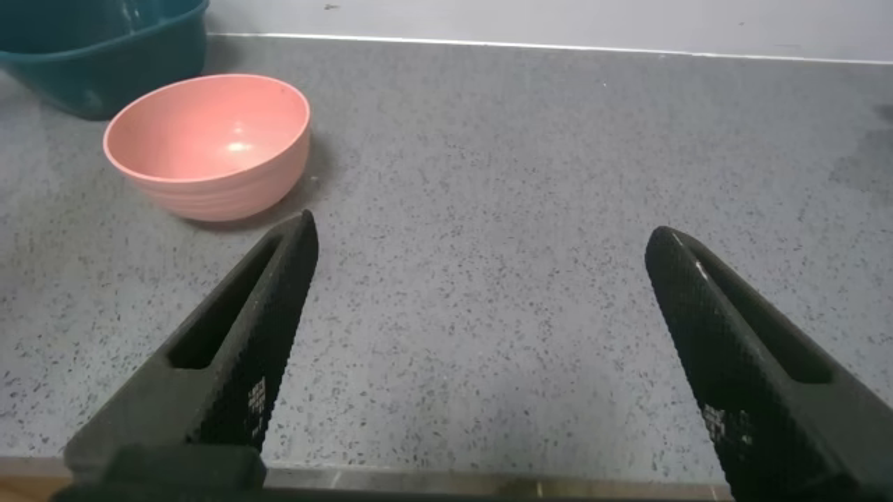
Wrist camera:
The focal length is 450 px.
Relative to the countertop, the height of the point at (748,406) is 0.187 metres.
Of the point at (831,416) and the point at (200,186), the point at (831,416) is higher.
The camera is 0.262 metres above the countertop.
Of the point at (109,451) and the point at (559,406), the point at (559,406) is lower.
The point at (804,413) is 0.197 metres above the countertop.
